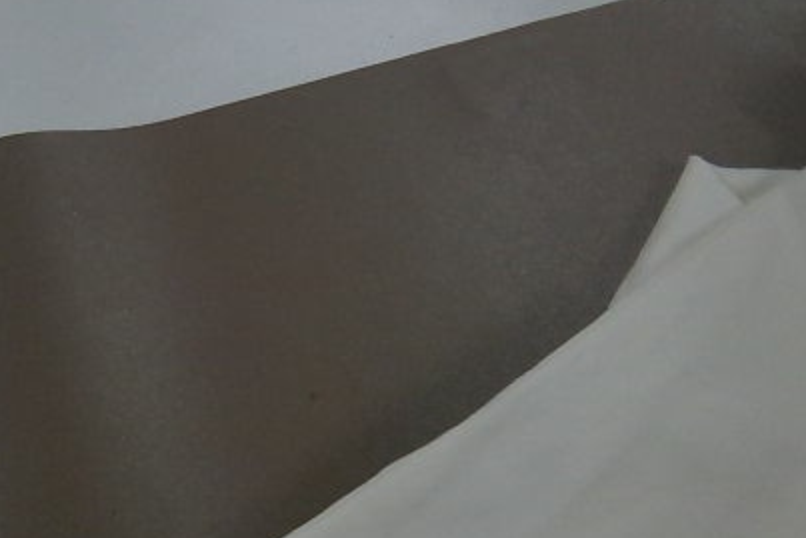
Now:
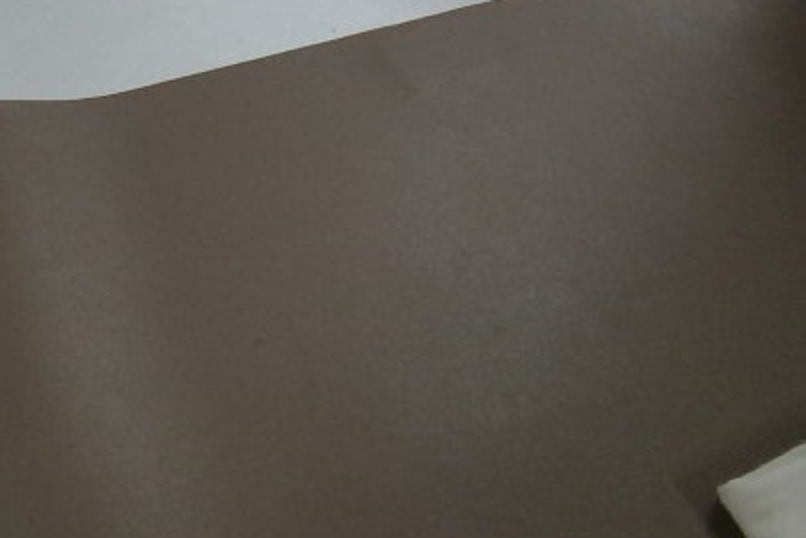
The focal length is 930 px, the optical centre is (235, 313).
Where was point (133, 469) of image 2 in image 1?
[179, 535]
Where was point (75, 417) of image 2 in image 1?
[118, 476]
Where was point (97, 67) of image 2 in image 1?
[144, 78]
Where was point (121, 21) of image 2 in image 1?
[169, 29]
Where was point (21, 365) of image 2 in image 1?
[62, 418]
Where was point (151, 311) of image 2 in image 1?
[199, 360]
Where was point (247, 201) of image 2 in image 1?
[301, 238]
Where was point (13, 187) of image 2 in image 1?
[55, 223]
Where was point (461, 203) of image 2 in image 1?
[532, 240]
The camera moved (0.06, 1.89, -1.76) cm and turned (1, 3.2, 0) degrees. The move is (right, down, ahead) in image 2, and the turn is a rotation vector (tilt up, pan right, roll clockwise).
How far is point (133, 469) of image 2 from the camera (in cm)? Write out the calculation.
In image 1: (179, 535)
Lens distortion: small
With the camera's turn undone = (179, 535) rotated by (-1, -3.2, 0) degrees = (126, 553)
Shift in y = 553 - 469 = 84 px
Pixels from centre = 553 - 313 = 240 px
Depth = (focal length × move down - pixels from centre × move ahead) / shift = (930 × 1.89 - 240 × (-1.76)) / 84 = (1757.7 - (-422.4)) / 84 = 2180.1 / 84 = 26.0 cm
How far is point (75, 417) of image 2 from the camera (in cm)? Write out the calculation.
In image 1: (118, 476)
Lens distortion: small
With the camera's turn undone = (118, 476) rotated by (-1, -3.2, 0) degrees = (64, 494)
Shift in y = 494 - 417 = 77 px
Pixels from centre = 494 - 313 = 181 px
Depth = (focal length × move down - pixels from centre × move ahead) / shift = (930 × 1.89 - 181 × (-1.76)) / 77 = (1757.7 - (-318.56)) / 77 = 2076.26 / 77 = 27.0 cm
